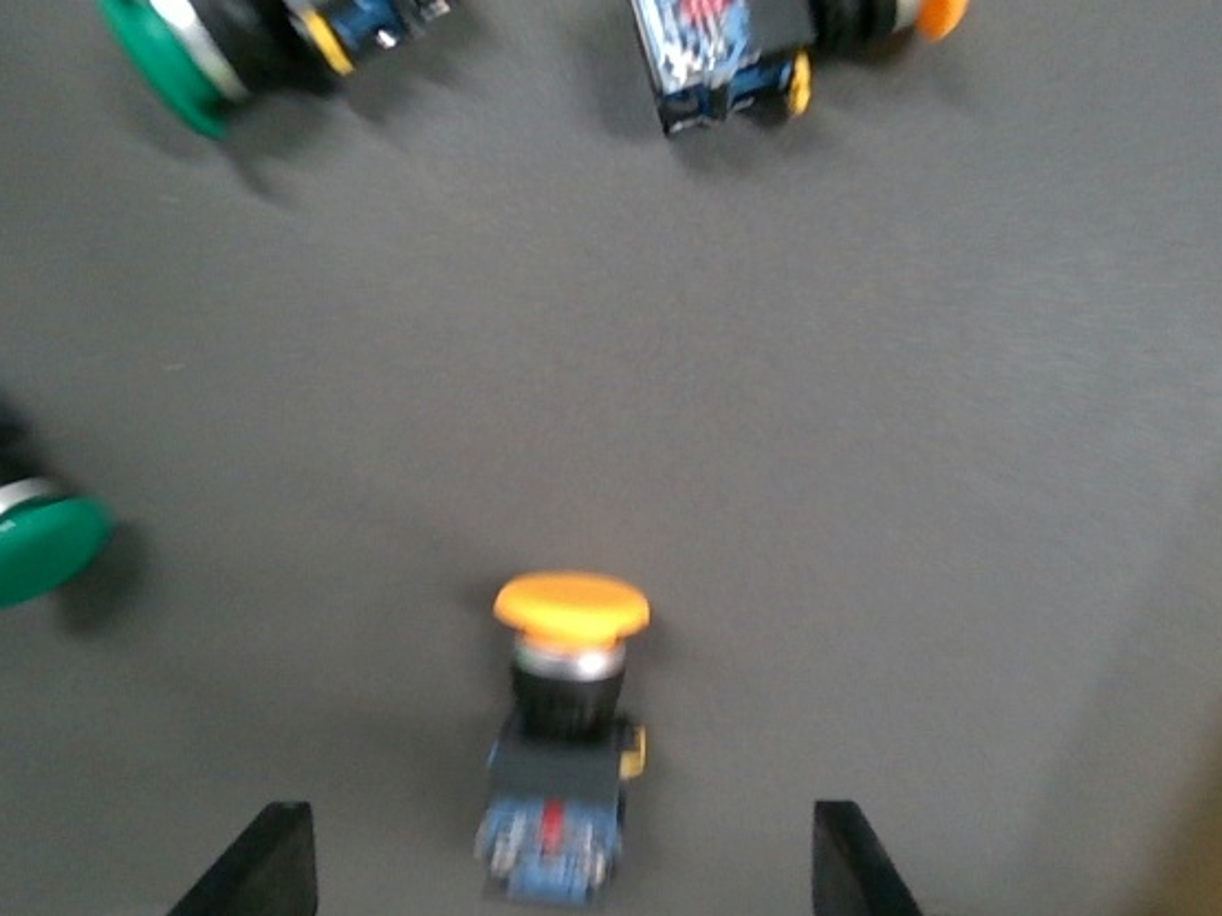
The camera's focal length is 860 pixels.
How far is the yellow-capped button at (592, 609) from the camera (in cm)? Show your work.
Physical size ≈ 4.0 cm
Edges: (494, 609), (648, 609)
Size in the image = 648 - 494 = 154 px
Distance = focal length * physical size / size in the image = 860 * 4.0 / 154 = 22.3 cm
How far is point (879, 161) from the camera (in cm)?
22.5
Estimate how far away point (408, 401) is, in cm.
23.6
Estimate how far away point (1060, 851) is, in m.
0.242
